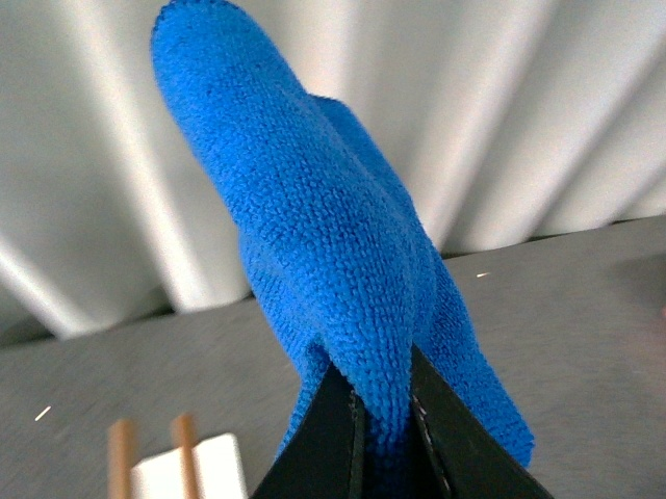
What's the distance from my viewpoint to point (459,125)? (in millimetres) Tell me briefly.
436 mm, roughly.
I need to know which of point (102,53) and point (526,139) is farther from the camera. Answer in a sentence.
Point (526,139) sits farther back.
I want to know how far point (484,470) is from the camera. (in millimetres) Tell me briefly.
Roughly 60 mm from the viewpoint.
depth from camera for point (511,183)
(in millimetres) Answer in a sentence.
Its depth is about 540 mm.
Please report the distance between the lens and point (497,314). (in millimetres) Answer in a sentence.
It's about 599 mm away.
